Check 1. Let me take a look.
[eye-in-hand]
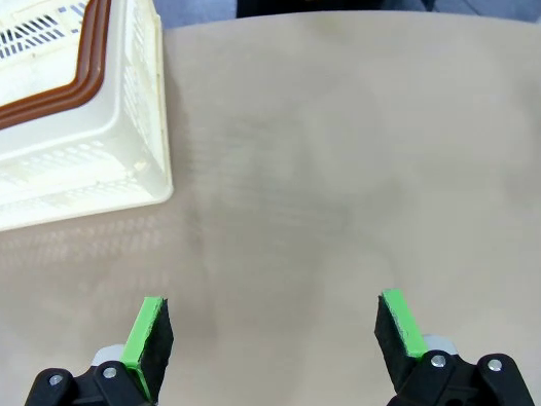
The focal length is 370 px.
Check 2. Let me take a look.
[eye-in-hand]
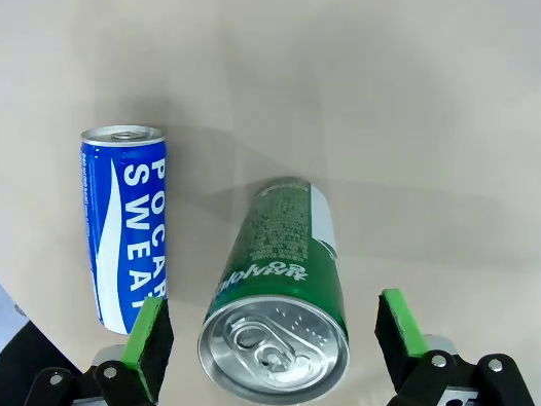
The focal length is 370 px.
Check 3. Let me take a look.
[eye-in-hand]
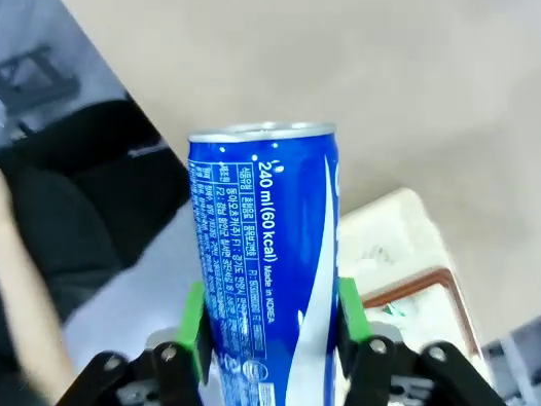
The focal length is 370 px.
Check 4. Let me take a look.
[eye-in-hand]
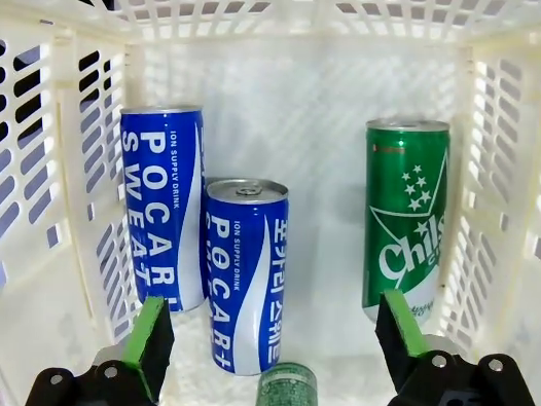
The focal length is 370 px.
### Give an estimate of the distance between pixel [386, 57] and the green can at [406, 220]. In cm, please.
10.9 cm.

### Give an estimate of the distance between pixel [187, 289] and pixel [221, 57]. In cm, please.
15.2 cm.

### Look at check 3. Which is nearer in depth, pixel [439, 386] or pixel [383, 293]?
Pixel [439, 386].

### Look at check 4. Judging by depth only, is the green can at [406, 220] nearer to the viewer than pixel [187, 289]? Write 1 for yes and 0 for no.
1

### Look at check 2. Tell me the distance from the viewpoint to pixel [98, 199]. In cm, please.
19.5 cm.

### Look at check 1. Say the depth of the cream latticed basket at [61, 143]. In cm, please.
21.2 cm.

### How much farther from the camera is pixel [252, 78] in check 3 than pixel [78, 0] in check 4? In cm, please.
33.9 cm.

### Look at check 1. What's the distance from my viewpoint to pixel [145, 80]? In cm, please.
34.2 cm.

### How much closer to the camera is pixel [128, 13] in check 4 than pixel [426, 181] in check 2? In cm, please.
6.7 cm.

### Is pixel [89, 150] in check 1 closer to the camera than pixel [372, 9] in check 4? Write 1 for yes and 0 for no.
0

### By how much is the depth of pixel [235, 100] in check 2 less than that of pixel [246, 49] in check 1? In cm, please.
21.1 cm.

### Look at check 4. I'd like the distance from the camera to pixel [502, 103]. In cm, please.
18.1 cm.

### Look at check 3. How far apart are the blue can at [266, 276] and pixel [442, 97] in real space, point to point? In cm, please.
41.6 cm.

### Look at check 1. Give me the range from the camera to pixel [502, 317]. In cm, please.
34.4 cm.

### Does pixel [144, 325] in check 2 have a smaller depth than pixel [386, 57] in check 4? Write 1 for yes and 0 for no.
1

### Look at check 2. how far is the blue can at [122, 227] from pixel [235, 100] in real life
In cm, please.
9.9 cm.

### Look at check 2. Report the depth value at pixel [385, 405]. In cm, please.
29.6 cm.

